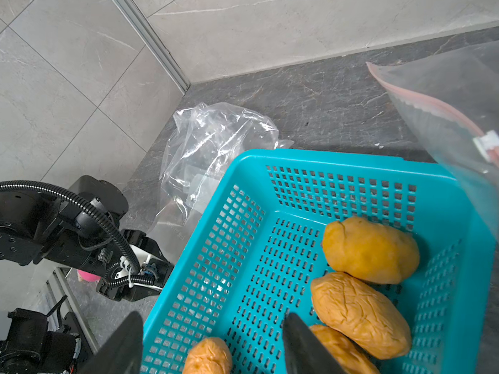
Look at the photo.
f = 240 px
Compared with panning left, does panning the camera right carry less or more chance of the potato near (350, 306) blocking the middle of the view?
Options: less | more
more
Would turning the camera right reduce the error in centring the potato?
Options: yes | no
yes
